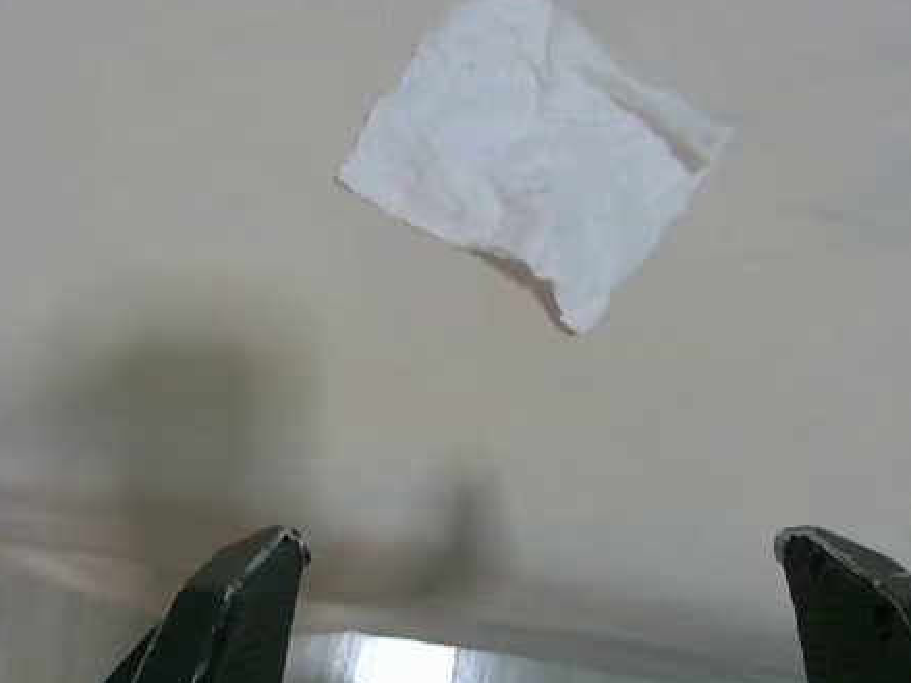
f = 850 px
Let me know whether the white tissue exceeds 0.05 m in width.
yes
